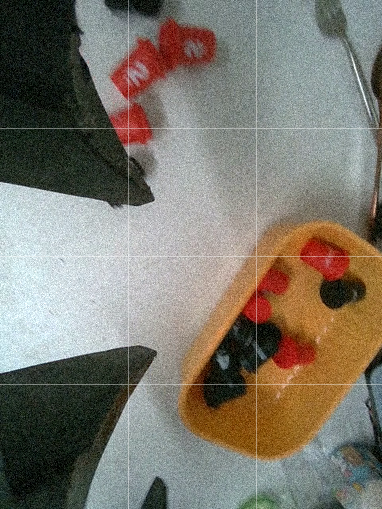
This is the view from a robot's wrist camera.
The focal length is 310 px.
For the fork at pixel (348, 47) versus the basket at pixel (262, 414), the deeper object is the basket.
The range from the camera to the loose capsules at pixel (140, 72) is two hundred fifty millimetres.
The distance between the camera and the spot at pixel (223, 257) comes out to three hundred thirty-two millimetres.
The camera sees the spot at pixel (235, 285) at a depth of three hundred fifteen millimetres.
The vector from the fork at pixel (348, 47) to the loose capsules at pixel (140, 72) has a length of two hundred four millimetres.
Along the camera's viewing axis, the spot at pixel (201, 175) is three hundred six millimetres out.
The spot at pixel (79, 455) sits sixty-eight millimetres from the camera.
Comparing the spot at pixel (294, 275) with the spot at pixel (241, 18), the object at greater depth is the spot at pixel (294, 275).
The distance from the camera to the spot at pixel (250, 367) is three hundred thirty-one millimetres.
